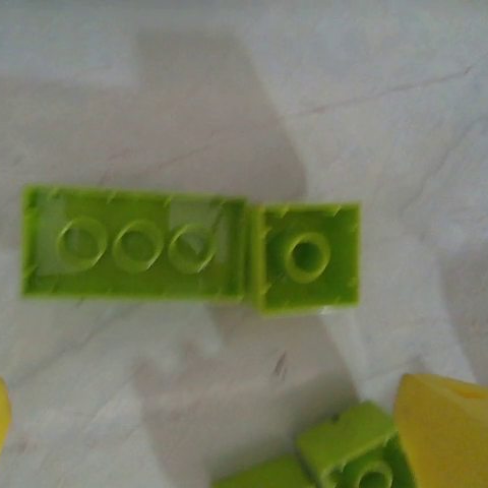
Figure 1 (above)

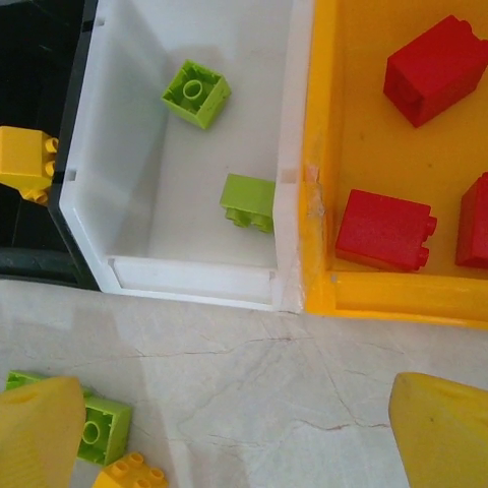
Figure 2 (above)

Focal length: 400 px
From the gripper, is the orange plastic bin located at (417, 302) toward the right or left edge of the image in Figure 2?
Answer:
right
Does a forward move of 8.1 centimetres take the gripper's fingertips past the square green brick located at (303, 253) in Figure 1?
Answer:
yes
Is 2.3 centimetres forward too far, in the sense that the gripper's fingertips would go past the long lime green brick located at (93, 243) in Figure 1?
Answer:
no
